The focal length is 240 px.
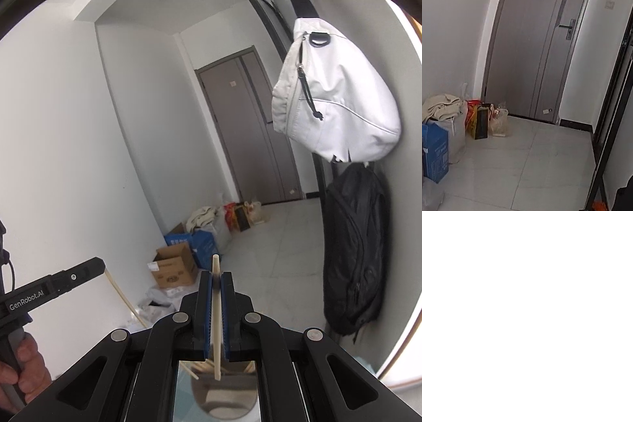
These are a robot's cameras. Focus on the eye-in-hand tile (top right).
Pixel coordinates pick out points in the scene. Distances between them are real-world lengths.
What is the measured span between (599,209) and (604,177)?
34.9 centimetres

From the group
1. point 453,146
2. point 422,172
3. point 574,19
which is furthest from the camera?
point 574,19

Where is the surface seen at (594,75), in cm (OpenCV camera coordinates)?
(65.3, -31.1, 237.2)

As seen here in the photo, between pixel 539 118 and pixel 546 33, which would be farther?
pixel 539 118

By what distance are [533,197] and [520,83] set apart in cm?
142.9

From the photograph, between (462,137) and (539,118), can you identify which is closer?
(462,137)

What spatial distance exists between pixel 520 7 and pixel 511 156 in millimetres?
1477

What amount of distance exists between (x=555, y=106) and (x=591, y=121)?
0.407 metres

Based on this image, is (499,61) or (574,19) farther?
(499,61)

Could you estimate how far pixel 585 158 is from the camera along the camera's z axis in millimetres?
1916

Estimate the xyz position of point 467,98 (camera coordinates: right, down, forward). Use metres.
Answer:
(-0.595, -0.088, 2.370)

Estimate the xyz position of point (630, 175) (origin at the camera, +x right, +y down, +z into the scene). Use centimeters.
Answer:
(48.5, 32.8, 104.5)

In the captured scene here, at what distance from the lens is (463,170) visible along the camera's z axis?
4.921 ft

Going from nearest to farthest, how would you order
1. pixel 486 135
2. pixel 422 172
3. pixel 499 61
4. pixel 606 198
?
pixel 422 172
pixel 606 198
pixel 486 135
pixel 499 61

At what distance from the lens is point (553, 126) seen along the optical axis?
8.161 ft

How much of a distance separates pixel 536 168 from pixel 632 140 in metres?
0.753

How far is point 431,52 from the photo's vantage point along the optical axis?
154.0 cm

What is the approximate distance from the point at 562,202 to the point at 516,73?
5.055 ft

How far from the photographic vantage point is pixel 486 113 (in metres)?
1.959

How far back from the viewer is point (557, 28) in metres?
2.338

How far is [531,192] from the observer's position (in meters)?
1.385

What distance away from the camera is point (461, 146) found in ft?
5.327

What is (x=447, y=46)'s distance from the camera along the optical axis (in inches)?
68.80
